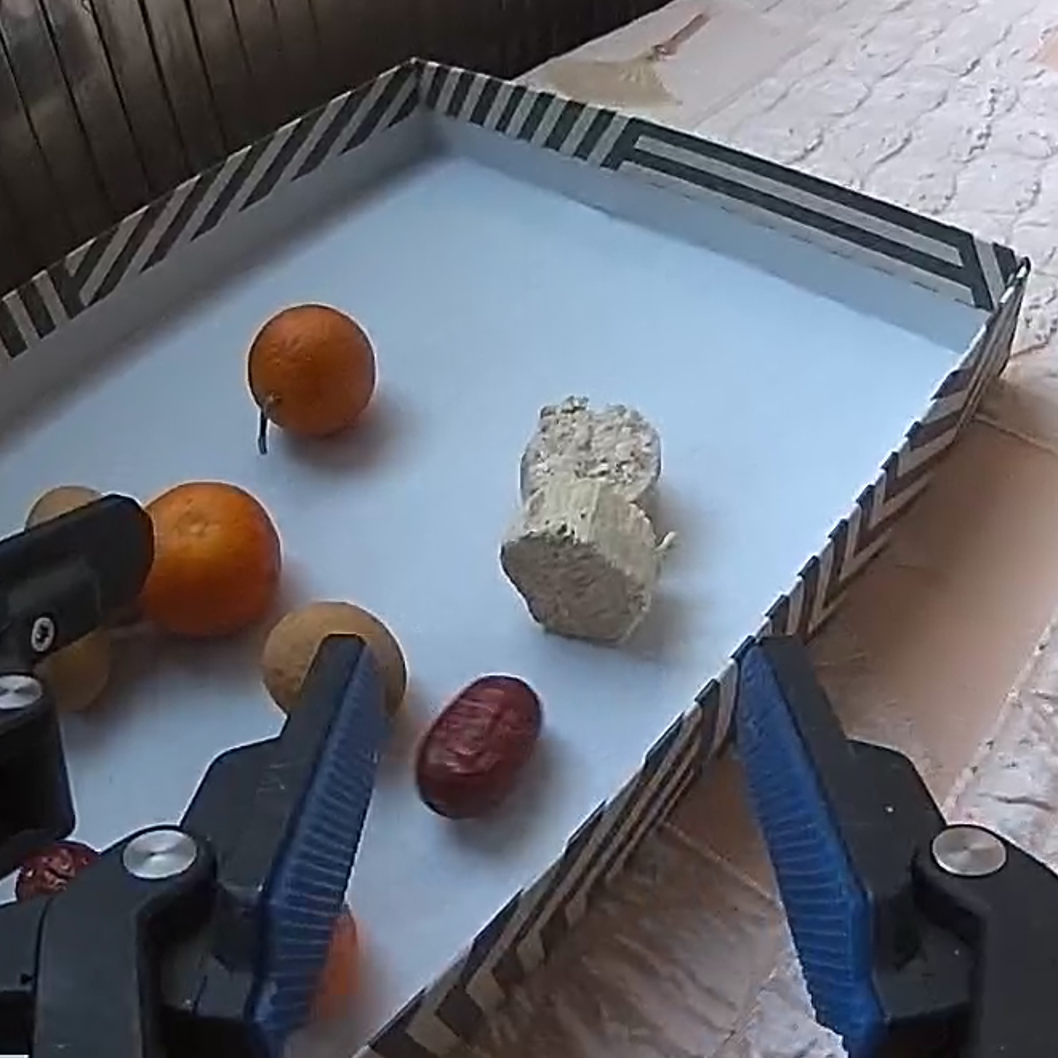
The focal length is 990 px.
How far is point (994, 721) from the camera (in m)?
0.174
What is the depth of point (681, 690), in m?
0.187
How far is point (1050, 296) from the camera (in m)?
0.266
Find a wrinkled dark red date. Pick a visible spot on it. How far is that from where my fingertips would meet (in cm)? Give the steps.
Where the fingertips would meet: pixel (550, 688), depth: about 12.9 cm
Wrinkled dark red date: pixel (477, 748), depth: about 16.4 cm
Ahead = object depth - fingertip depth = 16.4 - 12.9 = 3.5 cm
Right of the fingertips: about -1.2 cm
Down from the fingertips: about 2.1 cm
Distance = sqrt(ahead^2 + right^2 + down^2) = sqrt(3.5^2 + (-1.2)^2 + 2.1^2) = 4.3 cm
